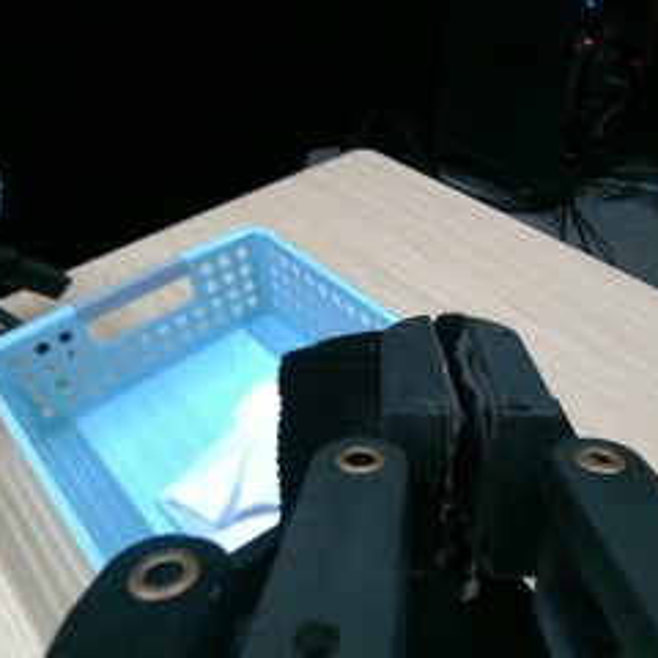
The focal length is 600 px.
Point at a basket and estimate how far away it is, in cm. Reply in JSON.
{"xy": [119, 404], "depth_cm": 42.7}
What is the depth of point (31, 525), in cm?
36.1
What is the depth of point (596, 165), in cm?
186.2
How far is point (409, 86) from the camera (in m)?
1.527
